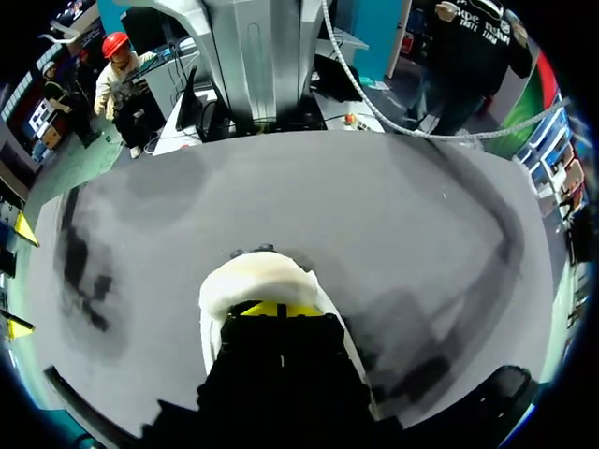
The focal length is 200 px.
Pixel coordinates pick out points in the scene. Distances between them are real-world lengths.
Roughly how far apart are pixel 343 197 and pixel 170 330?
0.245m

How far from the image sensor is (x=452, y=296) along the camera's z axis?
6.72 inches

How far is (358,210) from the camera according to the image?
21.6 centimetres

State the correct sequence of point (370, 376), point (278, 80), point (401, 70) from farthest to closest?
point (401, 70) > point (278, 80) > point (370, 376)

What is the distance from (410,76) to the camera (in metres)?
1.971

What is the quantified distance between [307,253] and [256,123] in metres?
0.526

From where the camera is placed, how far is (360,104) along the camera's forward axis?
64.5cm

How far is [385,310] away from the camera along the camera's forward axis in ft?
0.561

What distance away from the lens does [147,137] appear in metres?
1.297

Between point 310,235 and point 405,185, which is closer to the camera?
point 310,235

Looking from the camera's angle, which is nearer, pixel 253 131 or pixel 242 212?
pixel 242 212

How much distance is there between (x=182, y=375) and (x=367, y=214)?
0.899 ft

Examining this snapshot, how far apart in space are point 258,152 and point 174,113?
693mm

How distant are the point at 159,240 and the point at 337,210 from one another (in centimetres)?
21.2

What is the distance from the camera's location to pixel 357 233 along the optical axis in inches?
8.05

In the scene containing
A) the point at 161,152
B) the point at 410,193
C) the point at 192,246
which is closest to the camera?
the point at 192,246

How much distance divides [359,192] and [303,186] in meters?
0.068

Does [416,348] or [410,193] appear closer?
[416,348]

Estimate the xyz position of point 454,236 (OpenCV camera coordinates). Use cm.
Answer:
(22.1, 1.7, 20.2)

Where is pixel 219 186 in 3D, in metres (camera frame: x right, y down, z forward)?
(-0.088, -0.046, 0.228)

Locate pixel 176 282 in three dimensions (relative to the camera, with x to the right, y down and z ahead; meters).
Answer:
(-0.124, 0.063, 0.181)

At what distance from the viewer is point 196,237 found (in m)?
0.202

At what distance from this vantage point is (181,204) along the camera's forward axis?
0.219 meters
